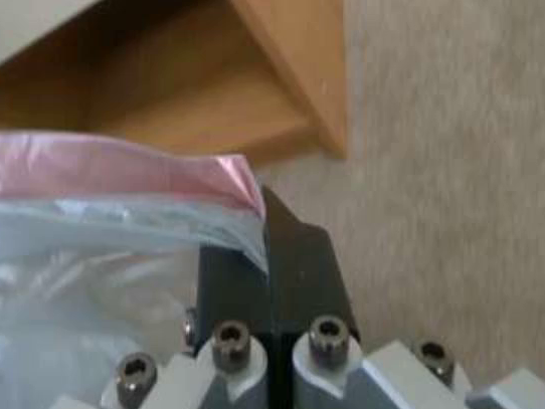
Operator: whether the spot at (122, 76) is farther from the viewer than the spot at (453, 2)
Write 1 for yes and 0 for no.
Robot: 1
Operator: whether the spot at (392, 323) is farther from the viewer than the spot at (161, 116)
Write 1 for yes and 0 for no.
Robot: 0
Operator: Please compute the straight-line distance between the spot at (350, 39) and the spot at (161, 116). Use m. Just the number.
Robot: 0.257
Operator: what's the real distance the spot at (122, 76) to the spot at (453, 2)
Use m. Just the number.
Robot: 0.456
Operator: From the camera, how far is the spot at (55, 78) in m? Just the number.
Robot: 0.681
Operator: What's the z-distance of the spot at (350, 39) from the camera in m? Just the number.
Robot: 0.627
